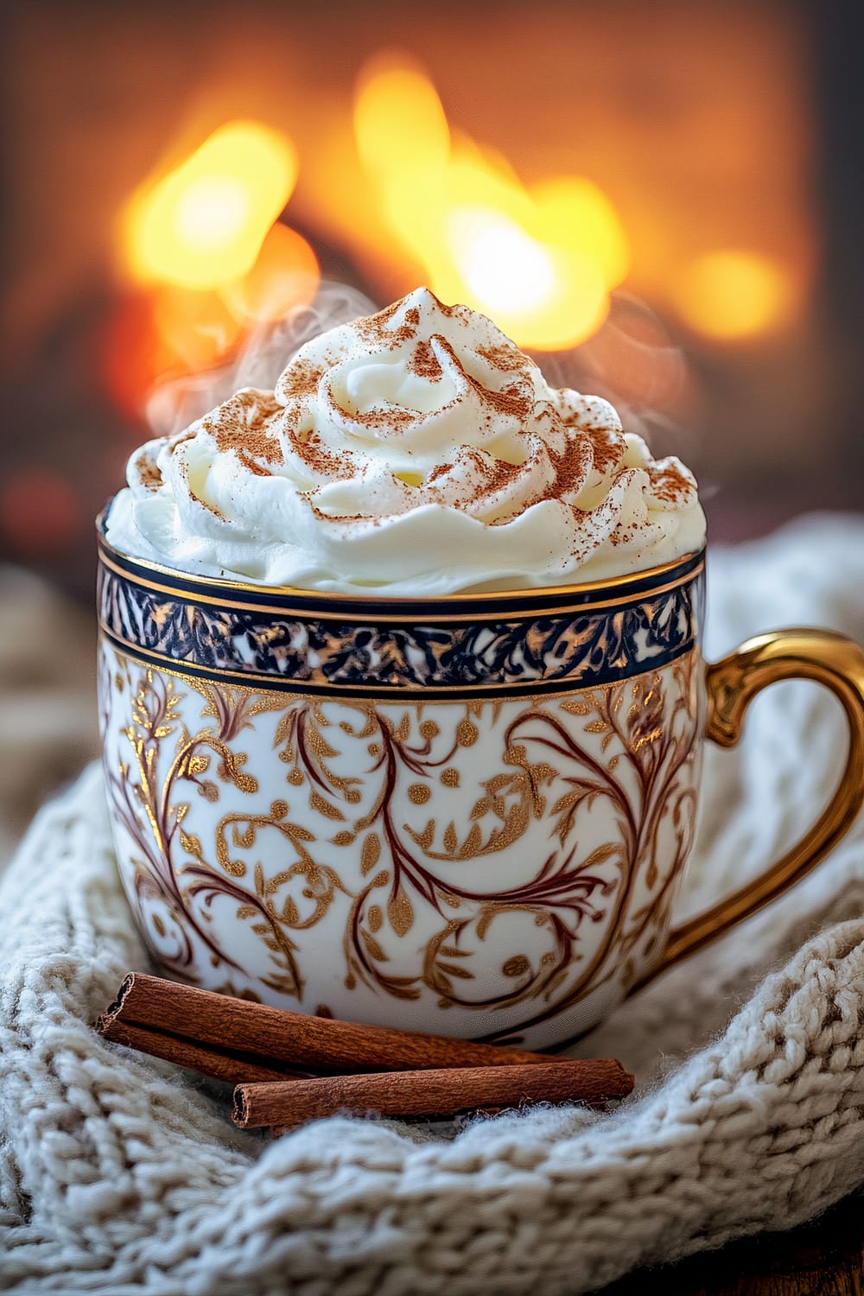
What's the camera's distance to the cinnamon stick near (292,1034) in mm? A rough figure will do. Depth: 285 mm.
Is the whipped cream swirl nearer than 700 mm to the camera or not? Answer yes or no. yes
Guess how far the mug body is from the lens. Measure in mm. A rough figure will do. Looks like 275 mm.
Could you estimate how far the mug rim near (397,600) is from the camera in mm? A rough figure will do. 267 mm.
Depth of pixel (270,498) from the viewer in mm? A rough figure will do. Approximately 273 mm.
